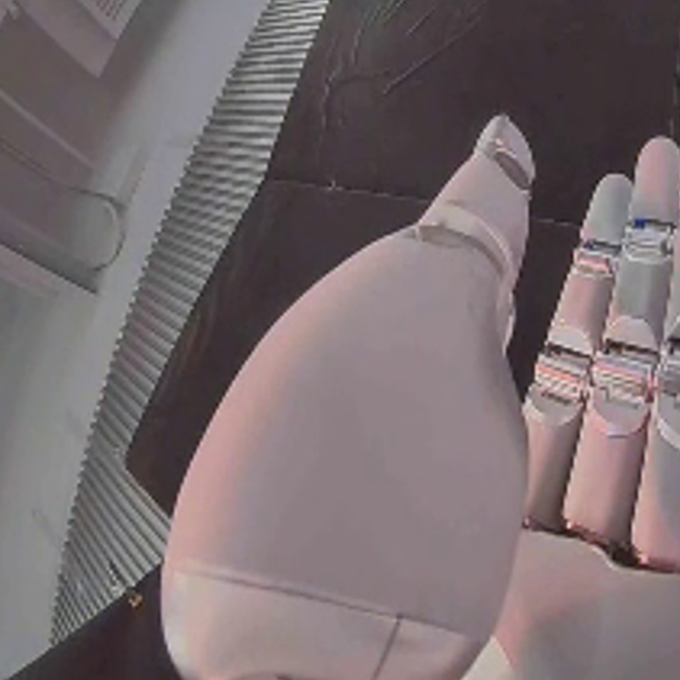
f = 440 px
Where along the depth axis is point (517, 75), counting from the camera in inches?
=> about 31.1 in
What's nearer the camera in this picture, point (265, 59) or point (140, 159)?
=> point (265, 59)
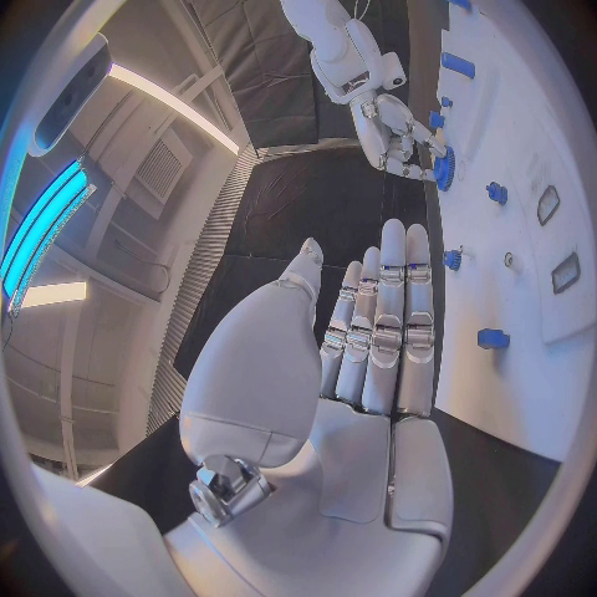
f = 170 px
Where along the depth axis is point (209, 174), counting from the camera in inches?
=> about 69.4 in
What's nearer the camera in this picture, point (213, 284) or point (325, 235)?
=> point (325, 235)
